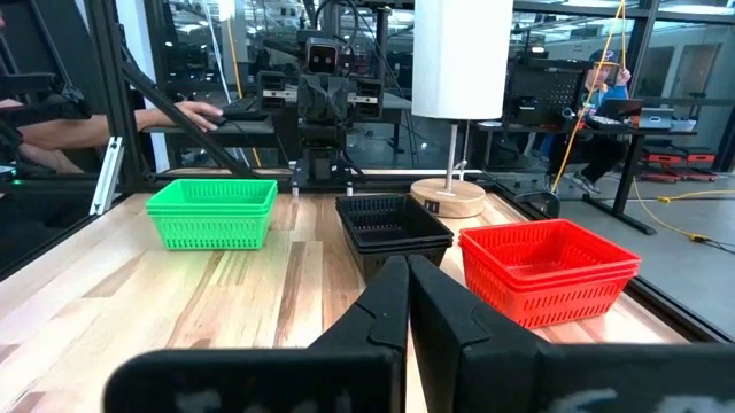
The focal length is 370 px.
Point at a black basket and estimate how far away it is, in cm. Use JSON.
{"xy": [386, 219], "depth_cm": 55.5}
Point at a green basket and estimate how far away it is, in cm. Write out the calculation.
Pixel: (210, 212)
Edge pixels: (148, 214), (270, 214)
Apparent span = 270 − 148 = 122 px
Real span ≈ 14.9 cm
Depth = focal length × real span ÷ apparent span = 370 × 14.9 ÷ 122 = 45.2 cm
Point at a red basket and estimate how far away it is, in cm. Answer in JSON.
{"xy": [549, 263], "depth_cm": 48.1}
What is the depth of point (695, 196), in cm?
352.0
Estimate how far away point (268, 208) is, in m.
0.49
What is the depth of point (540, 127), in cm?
238.0
